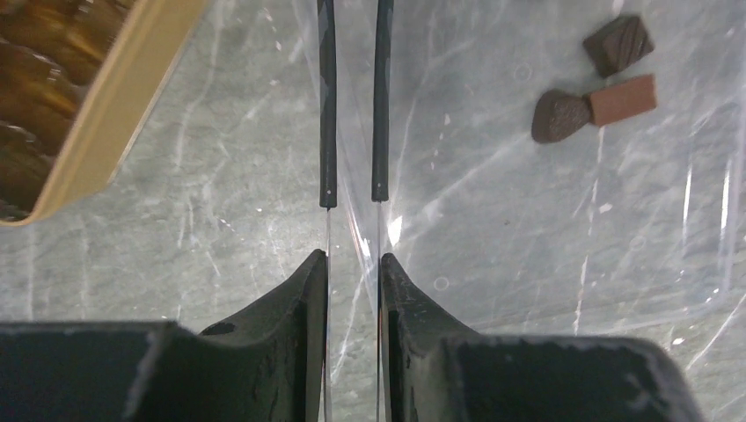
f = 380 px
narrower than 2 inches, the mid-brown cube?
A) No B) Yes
B) Yes
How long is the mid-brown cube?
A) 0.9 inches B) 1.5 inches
B) 1.5 inches
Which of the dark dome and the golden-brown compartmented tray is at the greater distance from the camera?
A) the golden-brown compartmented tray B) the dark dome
B) the dark dome
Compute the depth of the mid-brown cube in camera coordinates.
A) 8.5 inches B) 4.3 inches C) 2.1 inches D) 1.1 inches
A) 8.5 inches
